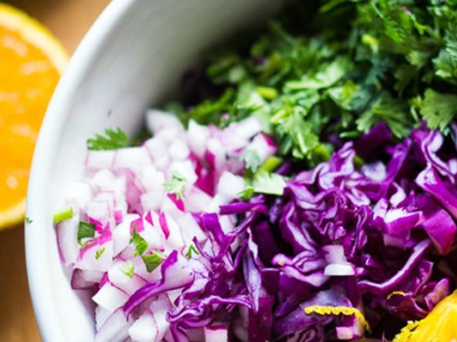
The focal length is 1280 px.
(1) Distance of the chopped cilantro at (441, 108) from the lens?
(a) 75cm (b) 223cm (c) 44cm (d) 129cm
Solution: c
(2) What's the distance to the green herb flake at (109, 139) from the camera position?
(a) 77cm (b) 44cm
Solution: b
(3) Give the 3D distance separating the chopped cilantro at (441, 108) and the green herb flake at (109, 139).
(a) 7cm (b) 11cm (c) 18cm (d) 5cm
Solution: b
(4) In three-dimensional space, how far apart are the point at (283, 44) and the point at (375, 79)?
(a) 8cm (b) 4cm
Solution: b
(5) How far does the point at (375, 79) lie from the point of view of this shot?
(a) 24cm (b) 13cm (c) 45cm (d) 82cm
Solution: c
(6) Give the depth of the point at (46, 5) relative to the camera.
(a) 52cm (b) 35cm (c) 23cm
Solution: a
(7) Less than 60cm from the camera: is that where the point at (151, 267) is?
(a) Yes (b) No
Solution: a
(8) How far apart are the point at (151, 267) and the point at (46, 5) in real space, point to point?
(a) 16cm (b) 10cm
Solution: a
